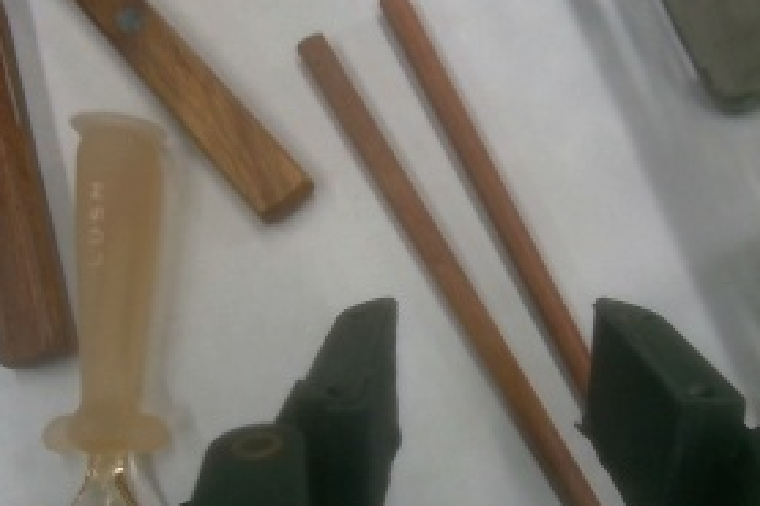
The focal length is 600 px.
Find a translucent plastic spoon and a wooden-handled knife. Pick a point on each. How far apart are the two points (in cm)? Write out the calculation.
Translucent plastic spoon: pixel (110, 430), depth ≈ 13.7 cm
Wooden-handled knife: pixel (236, 140), depth ≈ 14.5 cm
Gap in the image plane ≈ 7.4 cm
Depth gap = 14.5 - 13.7 = 0.8 cm
Total distance = √(gap in the image plane² + depth gap²) = √(7.4² + 0.8²) = 7.4 cm
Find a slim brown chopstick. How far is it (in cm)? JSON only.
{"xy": [389, 173], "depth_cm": 15.4}
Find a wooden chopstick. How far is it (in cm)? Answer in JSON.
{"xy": [436, 83], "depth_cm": 15.6}
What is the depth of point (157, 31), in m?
0.15
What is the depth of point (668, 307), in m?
0.15
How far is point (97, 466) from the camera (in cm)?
13.7
